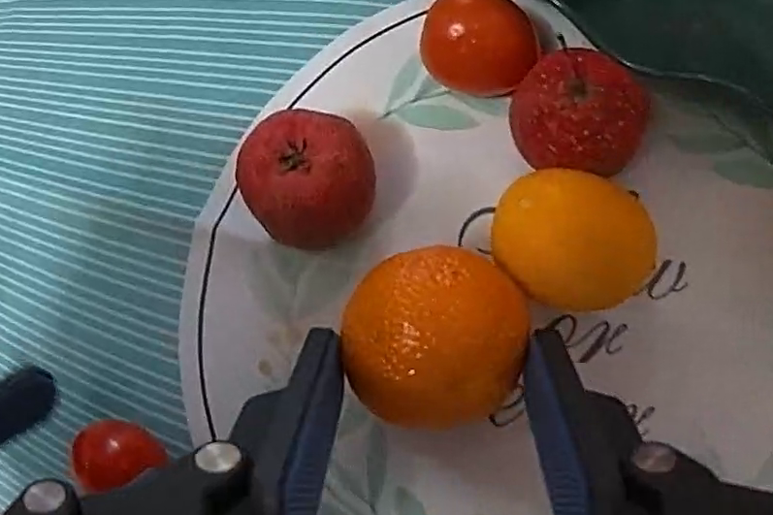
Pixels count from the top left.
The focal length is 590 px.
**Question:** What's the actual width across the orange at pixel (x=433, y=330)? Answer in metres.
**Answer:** Something like 0.037 m.

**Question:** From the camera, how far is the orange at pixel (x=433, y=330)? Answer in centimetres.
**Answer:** About 10.9 cm.

